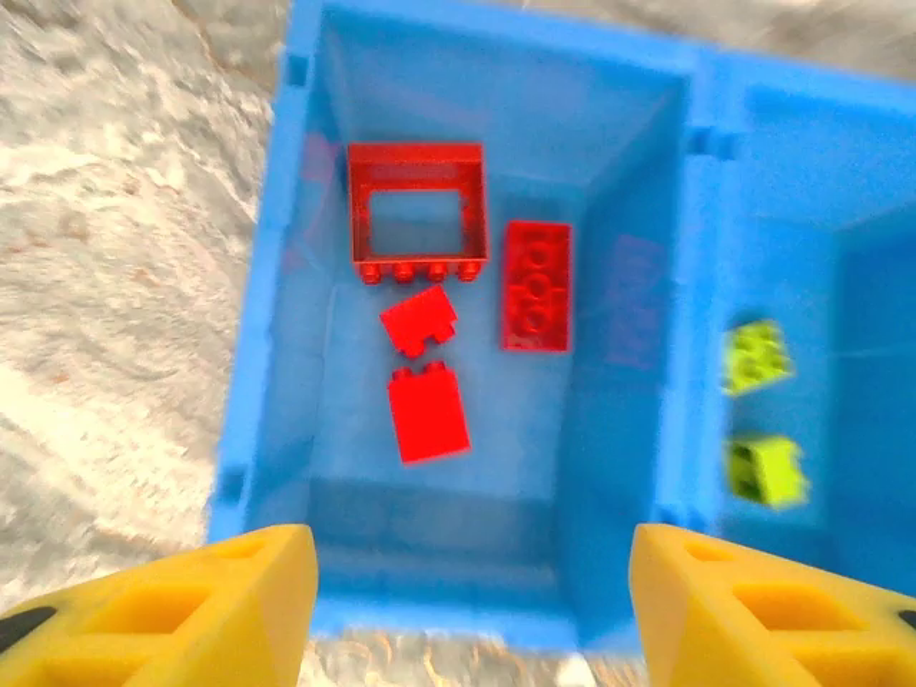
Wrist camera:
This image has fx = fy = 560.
Query: How far is the fingertip position from the flat brick? Answer in a sentence.
Result: I estimate 201 mm.
